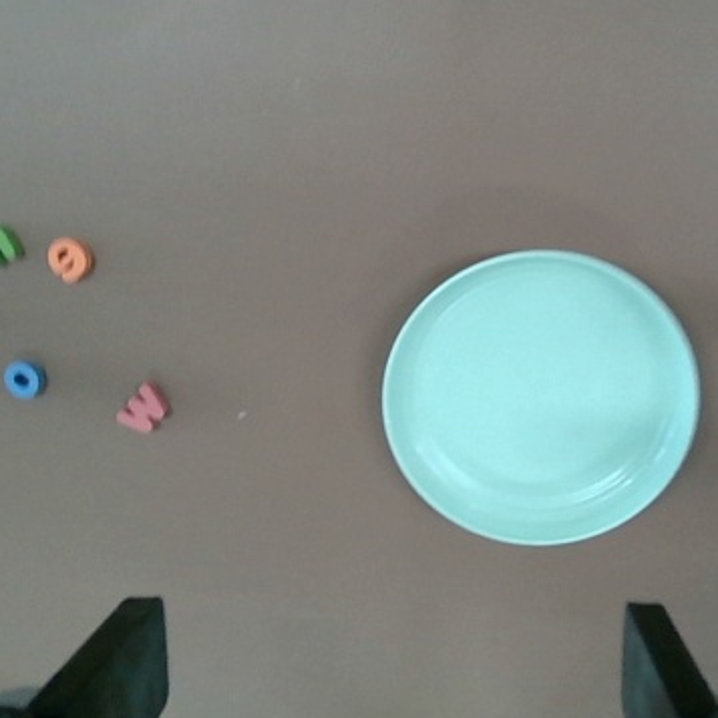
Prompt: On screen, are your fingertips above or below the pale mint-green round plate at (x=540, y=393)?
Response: In the frame, the fingertips are below the pale mint-green round plate at (x=540, y=393).

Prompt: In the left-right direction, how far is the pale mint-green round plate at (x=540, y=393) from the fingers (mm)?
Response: I'd say 71 mm to the right.

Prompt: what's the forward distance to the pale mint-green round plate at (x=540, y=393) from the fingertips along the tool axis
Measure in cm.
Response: The pale mint-green round plate at (x=540, y=393) is 34.7 cm ahead.

